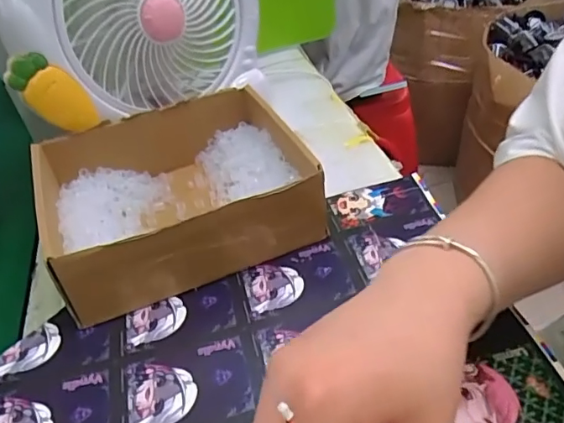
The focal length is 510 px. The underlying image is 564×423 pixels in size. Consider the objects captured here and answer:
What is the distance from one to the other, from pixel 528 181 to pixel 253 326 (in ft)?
0.683

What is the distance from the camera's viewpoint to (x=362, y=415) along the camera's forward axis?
0.637 ft

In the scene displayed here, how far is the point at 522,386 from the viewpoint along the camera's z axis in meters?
0.313

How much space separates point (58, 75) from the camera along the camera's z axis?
439 mm

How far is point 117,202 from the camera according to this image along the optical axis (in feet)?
1.541

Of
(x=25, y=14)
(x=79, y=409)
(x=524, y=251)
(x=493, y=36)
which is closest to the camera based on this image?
(x=524, y=251)

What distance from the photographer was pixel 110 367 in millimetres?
354

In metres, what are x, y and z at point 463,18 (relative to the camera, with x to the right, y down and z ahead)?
(0.462, -0.492, 1.303)

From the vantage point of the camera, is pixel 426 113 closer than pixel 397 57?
No

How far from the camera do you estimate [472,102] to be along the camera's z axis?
4.243 ft

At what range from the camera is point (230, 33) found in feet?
1.761

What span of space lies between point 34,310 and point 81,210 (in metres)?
0.089

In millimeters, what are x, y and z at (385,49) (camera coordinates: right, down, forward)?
(217, -340, 1074)

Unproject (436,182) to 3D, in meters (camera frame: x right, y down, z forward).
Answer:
(0.463, -0.087, 1.543)

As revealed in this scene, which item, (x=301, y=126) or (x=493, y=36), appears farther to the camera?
(x=493, y=36)

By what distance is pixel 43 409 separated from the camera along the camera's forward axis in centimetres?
33.3

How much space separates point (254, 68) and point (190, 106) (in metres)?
0.120

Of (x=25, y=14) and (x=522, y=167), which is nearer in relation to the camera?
(x=522, y=167)

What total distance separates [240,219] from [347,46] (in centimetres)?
72.3

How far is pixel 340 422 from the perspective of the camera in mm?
193

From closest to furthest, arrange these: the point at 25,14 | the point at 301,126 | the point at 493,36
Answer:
1. the point at 25,14
2. the point at 301,126
3. the point at 493,36

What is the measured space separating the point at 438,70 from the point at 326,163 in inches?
40.99

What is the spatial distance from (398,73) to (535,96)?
1.040 m
